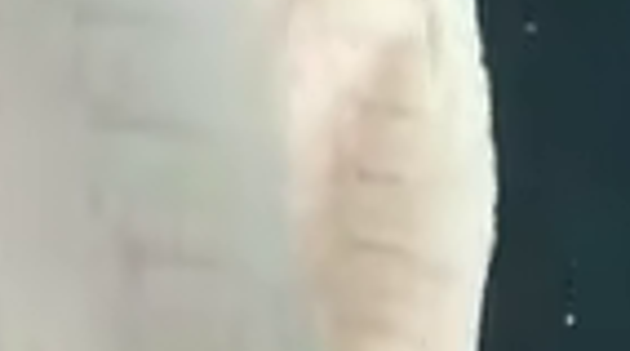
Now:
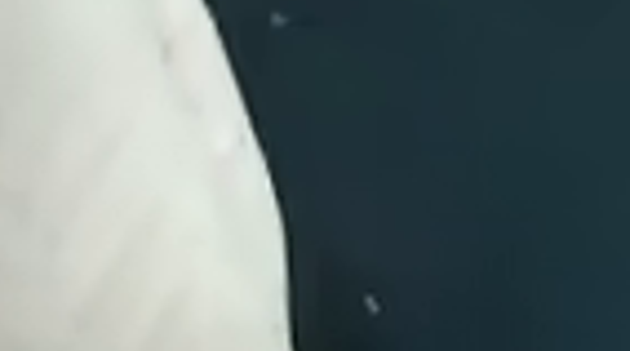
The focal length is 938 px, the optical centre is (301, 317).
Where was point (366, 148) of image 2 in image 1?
[583, 159]
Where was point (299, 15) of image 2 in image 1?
[541, 14]
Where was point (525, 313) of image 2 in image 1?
out of view
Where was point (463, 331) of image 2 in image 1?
out of view
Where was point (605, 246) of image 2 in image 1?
out of view
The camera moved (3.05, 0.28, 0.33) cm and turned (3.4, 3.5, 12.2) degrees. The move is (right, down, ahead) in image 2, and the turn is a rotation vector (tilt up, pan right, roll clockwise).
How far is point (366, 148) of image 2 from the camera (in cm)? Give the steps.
Same point in image 1: (583, 159)
Lens distortion: too large to triangulate
Depth by eye ~ 21.4 cm
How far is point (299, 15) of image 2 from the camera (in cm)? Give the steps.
Same point in image 1: (541, 14)
Lens distortion: too large to triangulate
Depth by eye ~ 22.1 cm
